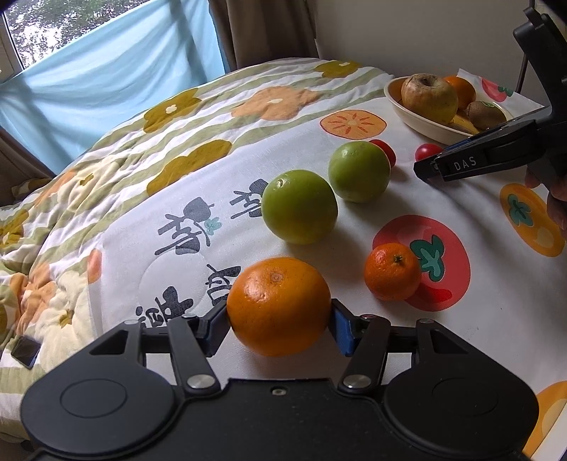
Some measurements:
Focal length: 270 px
After spinning the image a full circle, would the small tangerine at column 391, row 271 lie left or right of centre? Return JSON.
=> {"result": "right"}
If you guide a person sharing the camera's view toward the small tangerine at column 391, row 271 by clock directions, with 12 straight ahead, is it closer to 9 o'clock or 3 o'clock? Return JSON.
=> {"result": "3 o'clock"}
